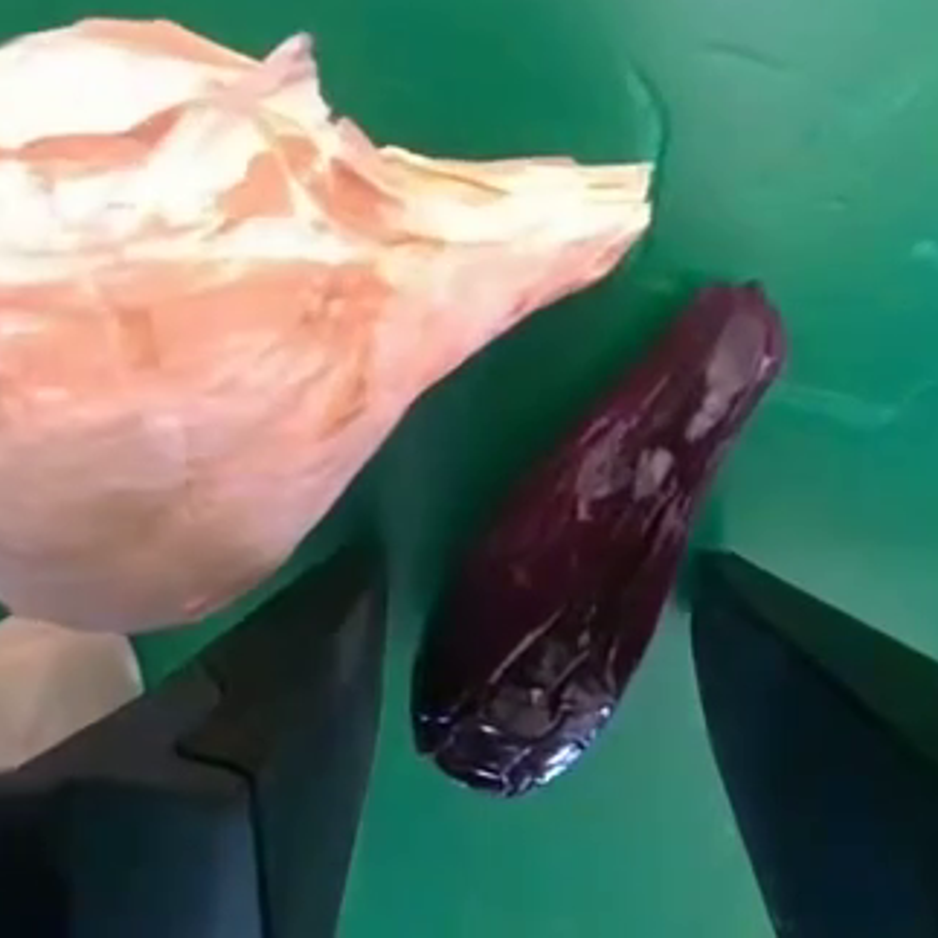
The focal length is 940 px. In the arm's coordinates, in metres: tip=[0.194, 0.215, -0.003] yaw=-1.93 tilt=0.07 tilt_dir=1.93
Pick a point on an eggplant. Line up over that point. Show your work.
Eggplant: at (550, 608)
Where the gripper would land: (548, 579)
Gap right in the image ≈ -0.001 m
Gap up in the image ≈ 0.009 m, ignoring height (the point only appears below the landing spot because of the viewpoint)
Image right, in the arm's axes = (cos(yaw), sin(yaw)) = (cos(-1.93), sin(-1.93)) = (-0.352, -0.936)
Image up, in the arm's axes = (-sin(yaw), cos(yaw)) = (0.936, -0.352)
Move = gap right × image right + gap up × image up = -0.001 × (-0.352, -0.936) + 0.009 × (0.936, -0.352) = (0.009, -0.002) m
Target = tip + move = (0.194, 0.215) + (0.009, -0.002) = (0.203, 0.213) m
Length of the move = √(0.009² + (-0.002)²) = 0.009 m
Already lined up (within 0.02 m)? 0.009 < 0.02, so yes
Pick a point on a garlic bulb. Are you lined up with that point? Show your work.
Garlic bulb: at (149, 286)
Where the gripper would land: (548, 579)
Gap right in the image ≈ -0.028 m
Gap up in the image ≈ 0.044 m
Image right, in the arm's axes = (cos(yaw), sin(yaw)) = (cos(-1.93), sin(-1.93)) = (-0.352, -0.936)
Image up, in the arm's axes = (-sin(yaw), cos(yaw)) = (0.936, -0.352)
Move = gap right × image right + gap up × image up = -0.028 × (-0.352, -0.936) + 0.044 × (0.936, -0.352) = (0.051, 0.011) m
Target = tip + move = (0.194, 0.215) + (0.051, 0.011) = (0.245, 0.226) m
Length of the move = √(0.051² + 0.011²) = 0.052 m
Lined up (within 0.02 m)? 0.052 ≥ 0.02, so no
